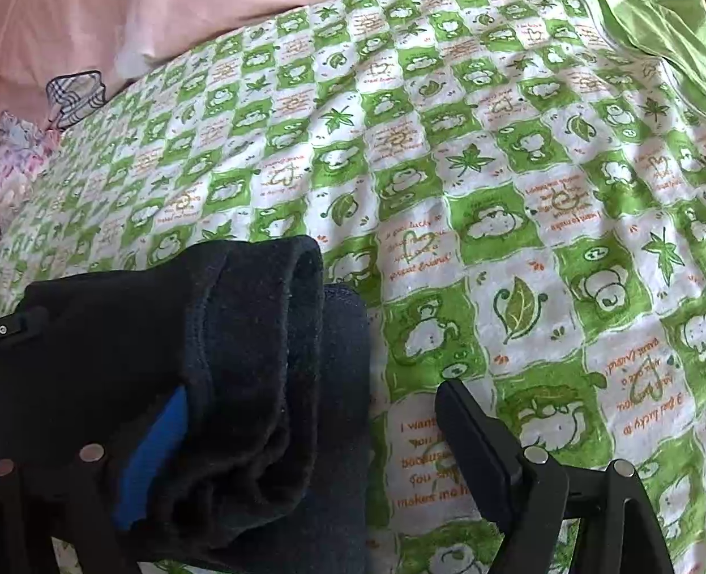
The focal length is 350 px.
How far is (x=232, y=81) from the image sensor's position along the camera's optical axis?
0.28 metres

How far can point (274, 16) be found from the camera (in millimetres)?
304

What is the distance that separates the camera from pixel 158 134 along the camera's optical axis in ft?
0.94

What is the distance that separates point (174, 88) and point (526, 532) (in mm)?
431

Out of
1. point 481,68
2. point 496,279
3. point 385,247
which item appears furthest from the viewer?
point 481,68

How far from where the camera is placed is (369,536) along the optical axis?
0.10 metres

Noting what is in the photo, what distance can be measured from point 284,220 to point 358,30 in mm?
227

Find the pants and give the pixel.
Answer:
[217, 396]

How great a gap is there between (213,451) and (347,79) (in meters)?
0.28

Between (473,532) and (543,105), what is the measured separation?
224 mm

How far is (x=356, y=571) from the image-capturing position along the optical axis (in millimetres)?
85

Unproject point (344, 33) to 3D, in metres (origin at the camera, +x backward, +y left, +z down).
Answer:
(-0.272, 0.001, -0.242)

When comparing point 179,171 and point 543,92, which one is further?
point 179,171

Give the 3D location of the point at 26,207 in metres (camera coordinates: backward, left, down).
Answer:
(-0.324, 0.452, -0.118)

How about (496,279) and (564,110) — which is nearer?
(496,279)

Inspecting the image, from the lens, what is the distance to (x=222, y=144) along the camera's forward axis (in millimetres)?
255

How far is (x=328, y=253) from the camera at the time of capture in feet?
0.58

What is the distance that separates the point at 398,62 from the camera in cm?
24.5
